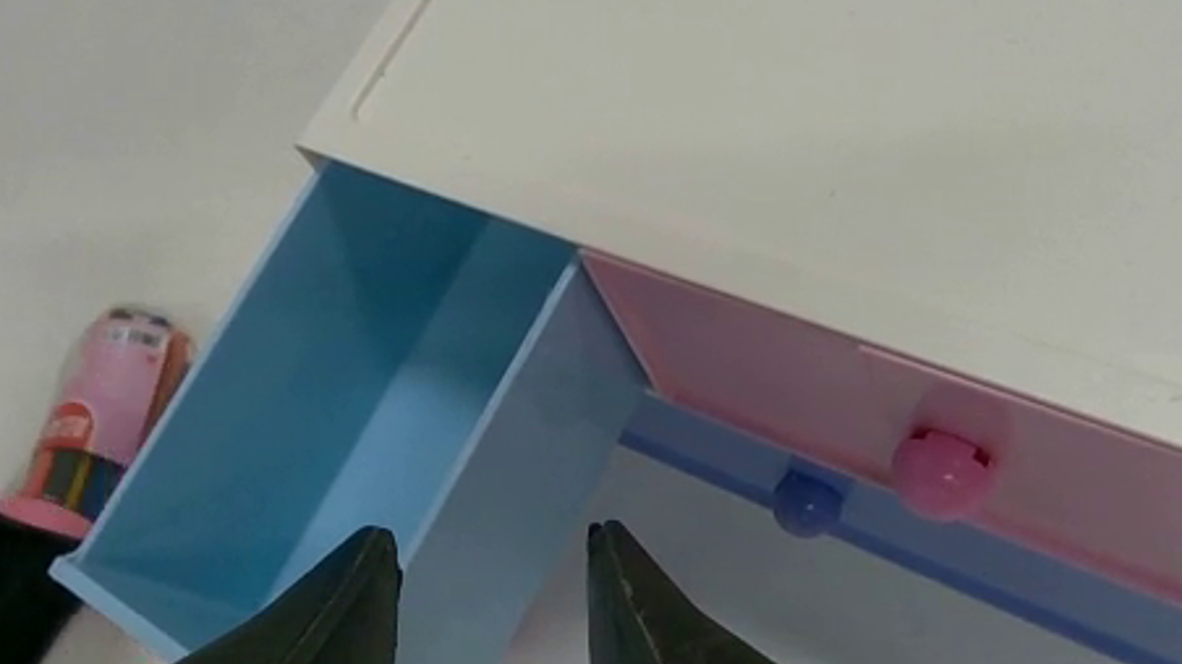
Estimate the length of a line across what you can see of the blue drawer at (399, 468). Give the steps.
Physical size ≈ 9.6 cm
Edge pixels: (203, 360), (558, 556)
Size in pixels = √((558 − 203)² + (556 − 360)²) = 406 px
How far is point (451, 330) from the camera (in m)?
0.297
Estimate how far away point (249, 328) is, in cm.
24.0
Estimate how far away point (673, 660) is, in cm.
9.2
